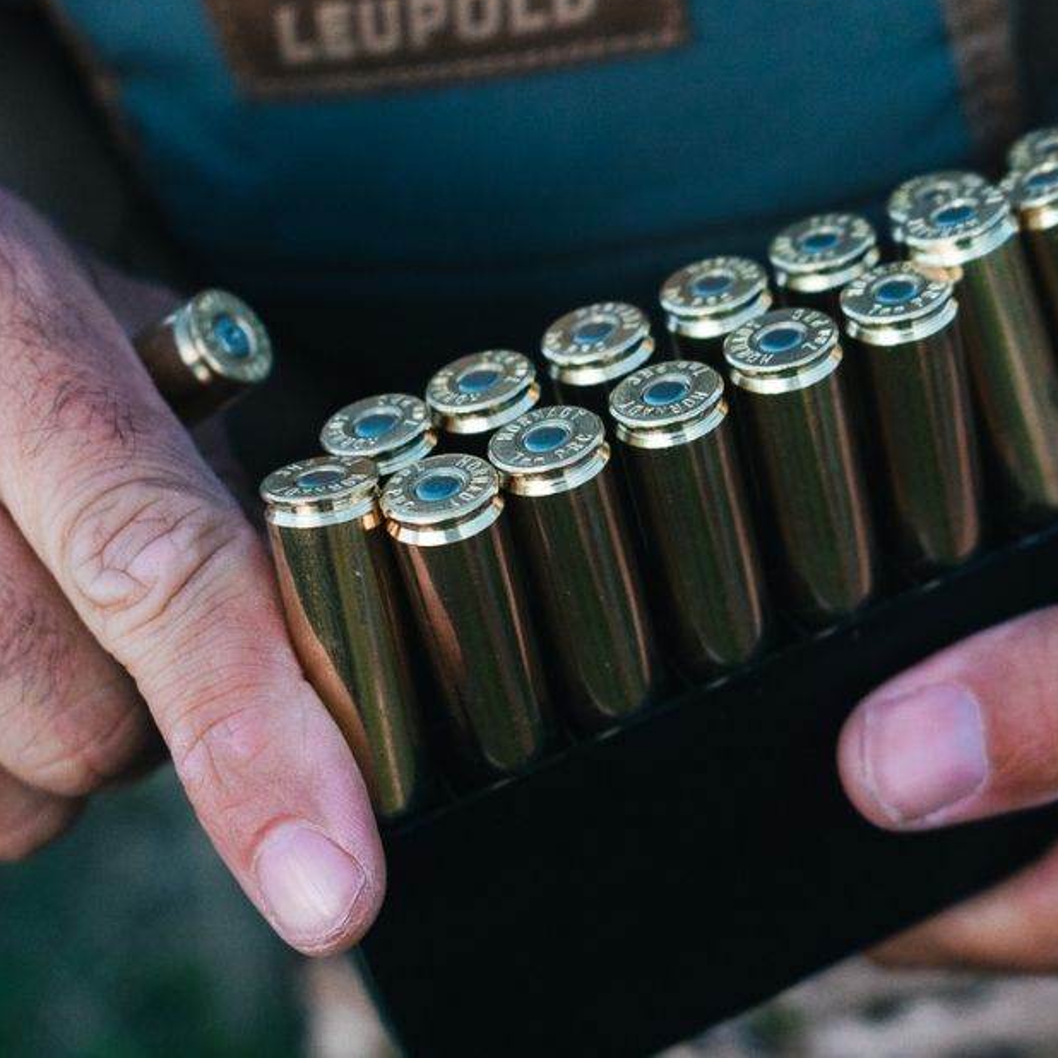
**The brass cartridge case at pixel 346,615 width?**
13mm.

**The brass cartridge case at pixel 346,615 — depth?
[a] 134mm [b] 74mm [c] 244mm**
[c] 244mm

